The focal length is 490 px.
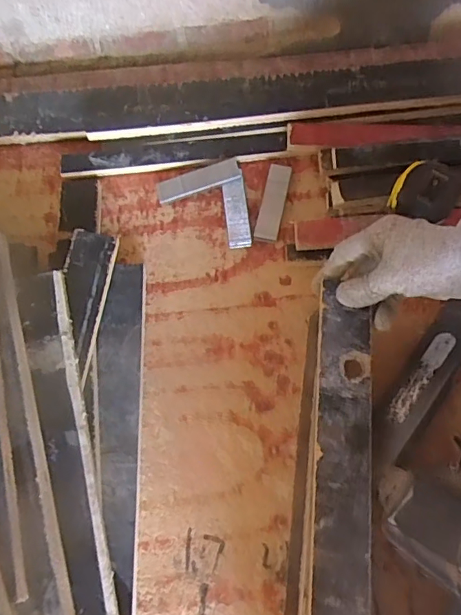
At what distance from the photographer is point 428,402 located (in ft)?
1.50

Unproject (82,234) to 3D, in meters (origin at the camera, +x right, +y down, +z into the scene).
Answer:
(-0.161, -0.080, 0.532)

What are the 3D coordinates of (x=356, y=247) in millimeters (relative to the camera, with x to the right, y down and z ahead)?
(117, -55, 454)

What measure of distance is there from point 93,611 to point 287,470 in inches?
8.27

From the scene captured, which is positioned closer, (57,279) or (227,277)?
(57,279)

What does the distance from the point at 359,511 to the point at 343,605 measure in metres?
0.07

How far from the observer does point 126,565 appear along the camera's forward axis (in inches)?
17.79

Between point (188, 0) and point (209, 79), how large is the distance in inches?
3.60

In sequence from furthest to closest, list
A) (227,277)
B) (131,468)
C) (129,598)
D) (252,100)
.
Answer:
(252,100)
(227,277)
(131,468)
(129,598)

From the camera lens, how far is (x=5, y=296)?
0.48 metres

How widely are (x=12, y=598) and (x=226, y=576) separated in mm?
186

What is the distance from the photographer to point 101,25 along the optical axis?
2.055 feet

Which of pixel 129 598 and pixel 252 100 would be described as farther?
pixel 252 100

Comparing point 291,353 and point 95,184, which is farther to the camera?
point 95,184

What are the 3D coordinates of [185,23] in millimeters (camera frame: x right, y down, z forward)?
(-59, -369, 636)

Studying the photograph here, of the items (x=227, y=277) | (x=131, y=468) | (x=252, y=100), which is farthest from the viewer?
(x=252, y=100)

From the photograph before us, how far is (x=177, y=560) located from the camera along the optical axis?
46.5 cm

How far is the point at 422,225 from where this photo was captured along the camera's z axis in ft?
1.36

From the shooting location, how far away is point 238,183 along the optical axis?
0.58 metres

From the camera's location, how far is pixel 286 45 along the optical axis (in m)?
0.69

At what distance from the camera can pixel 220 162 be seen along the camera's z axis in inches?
23.18

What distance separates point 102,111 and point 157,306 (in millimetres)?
270

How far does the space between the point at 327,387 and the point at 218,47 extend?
50.4 cm
